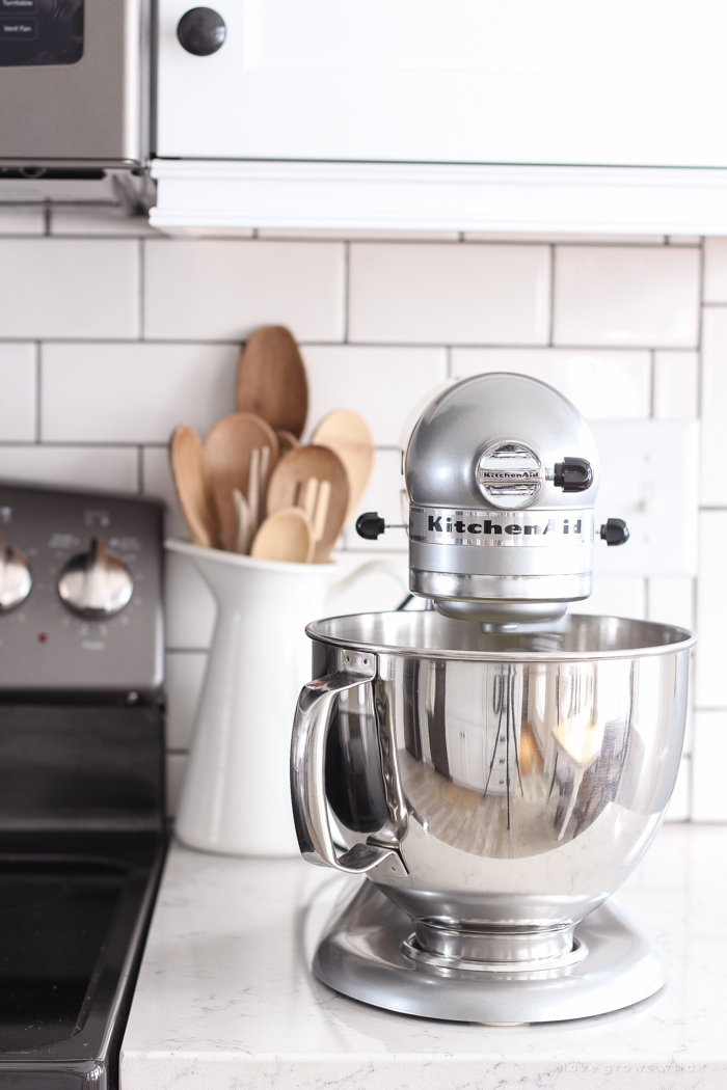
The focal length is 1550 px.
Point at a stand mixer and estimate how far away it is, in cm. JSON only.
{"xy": [491, 736], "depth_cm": 81.6}
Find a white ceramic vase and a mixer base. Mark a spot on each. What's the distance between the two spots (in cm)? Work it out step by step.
White ceramic vase: pixel (250, 700), depth ≈ 108.0 cm
Mixer base: pixel (483, 992), depth ≈ 83.2 cm
Offset in the image plane ≈ 19.5 cm
Depth offset = 108.0 - 83.2 = 24.8 cm
Distance = sqrt(offset in the image plane^2 + depth offset^2) = sqrt(19.5^2 + 24.8^2) = 31.5 cm
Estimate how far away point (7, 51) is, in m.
0.917
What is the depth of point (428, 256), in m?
1.175
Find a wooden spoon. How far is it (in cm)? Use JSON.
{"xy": [236, 464], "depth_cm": 113.3}
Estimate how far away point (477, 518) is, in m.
0.840
